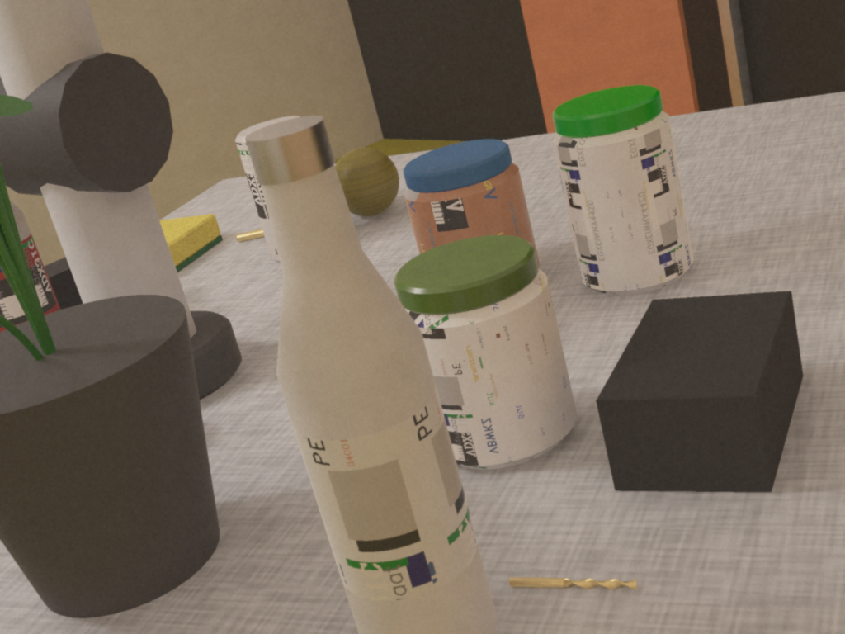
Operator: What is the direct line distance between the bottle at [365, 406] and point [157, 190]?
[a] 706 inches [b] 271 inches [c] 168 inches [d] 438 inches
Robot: [c] 168 inches
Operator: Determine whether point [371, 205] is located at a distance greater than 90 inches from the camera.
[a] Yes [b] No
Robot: [b] No
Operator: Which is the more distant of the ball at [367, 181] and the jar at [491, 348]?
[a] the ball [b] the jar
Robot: [a] the ball
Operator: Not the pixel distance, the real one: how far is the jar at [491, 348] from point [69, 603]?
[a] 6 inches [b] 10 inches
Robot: [b] 10 inches
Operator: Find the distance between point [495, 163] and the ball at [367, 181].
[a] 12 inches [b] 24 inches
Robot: [a] 12 inches
